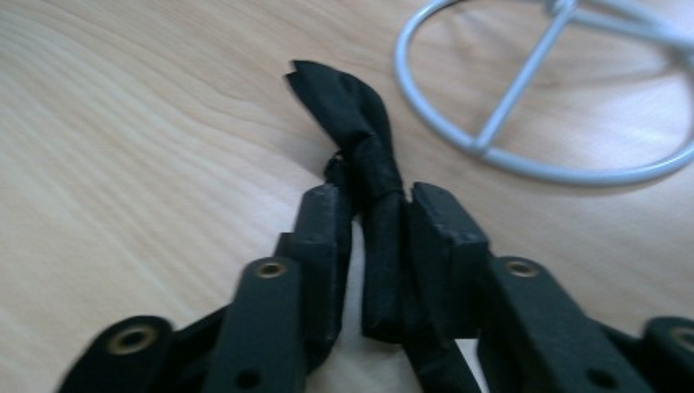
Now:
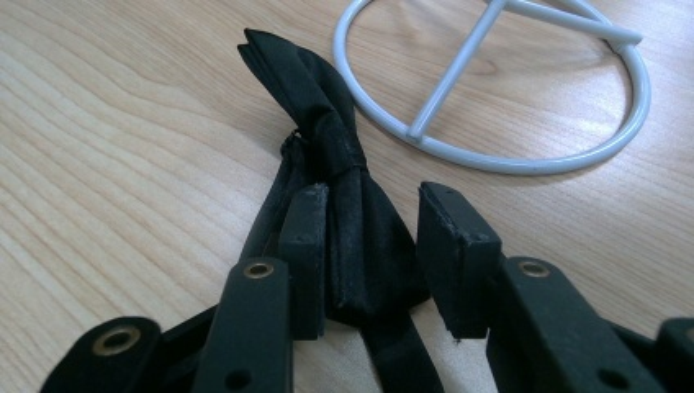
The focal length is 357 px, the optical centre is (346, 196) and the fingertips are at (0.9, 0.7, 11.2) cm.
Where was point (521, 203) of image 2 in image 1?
[587, 214]
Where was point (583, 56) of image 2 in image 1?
[647, 66]
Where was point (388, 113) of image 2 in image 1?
[453, 125]
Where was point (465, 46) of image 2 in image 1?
[532, 61]
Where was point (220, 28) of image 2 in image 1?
[286, 46]
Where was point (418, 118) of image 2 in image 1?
[483, 130]
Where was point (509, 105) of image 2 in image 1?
[573, 116]
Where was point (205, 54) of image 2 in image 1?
[274, 71]
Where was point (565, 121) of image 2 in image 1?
[630, 133]
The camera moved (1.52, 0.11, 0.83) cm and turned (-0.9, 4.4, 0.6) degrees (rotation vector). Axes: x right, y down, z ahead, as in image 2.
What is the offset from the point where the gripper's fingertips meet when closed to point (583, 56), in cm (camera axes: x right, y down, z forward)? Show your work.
Match in image 1: (647, 66)
Lens distortion: small
With the camera's turn undone = (647, 66) rotated by (0.9, -4.4, -0.6) degrees = (603, 65)
Disparity in x = 603 − 583 = 20 px
Pixels from centre = 603 − 346 = 257 px
Depth = (focal length × move right − pixels from centre × move ahead) ÷ disparity = (357 × 1.52 − 257 × 0.83) ÷ 20 = (542.64 − 213.31) ÷ 20 = 329.33 ÷ 20 = 16.5 cm
Right of the camera = (x − centre x) × depth ÷ focal length = (583 − 346) × 16.5 ÷ 357 = 11.0 cm
Down from the camera = (y − centre y) × depth ÷ focal length = (56 − 196) × 16.5 ÷ 357 = -6.5 cm
From the fingertips = (right, down, depth) − fingertips = (11.0, -6.5, 16.5) − (0.9, 0.7, 11.2) = (10.1, -7.2, 5.3) cm
Would closing now pinch that exact spot? no
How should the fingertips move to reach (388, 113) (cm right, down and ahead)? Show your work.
Match in image 1: (453, 125)
Lens distortion: small
With the camera's turn undone = (453, 125) rotated by (0.9, -4.4, -0.6) degrees = (423, 120)
Disparity in x = 423 − 388 = 35 px
Pixels from centre = 423 − 346 = 77 px
Depth = (focal length × move right − pixels from centre × move ahead) ÷ disparity = (357 × 1.52 − 77 × 0.83) ÷ 35 = (542.64 − 63.91) ÷ 35 = 478.73 ÷ 35 = 13.7 cm
Right of the camera = (x − centre x) × depth ÷ focal length = (388 − 346) × 13.7 ÷ 357 = 1.6 cm
Down from the camera = (y − centre y) × depth ÷ focal length = (113 − 196) × 13.7 ÷ 357 = -3.2 cm
From the fingertips = (right, down, depth) − fingertips = (1.6, -3.2, 13.7) − (0.9, 0.7, 11.2) = (0.7, -3.9, 2.5) cm
Would closing now pinch that exact spot? no
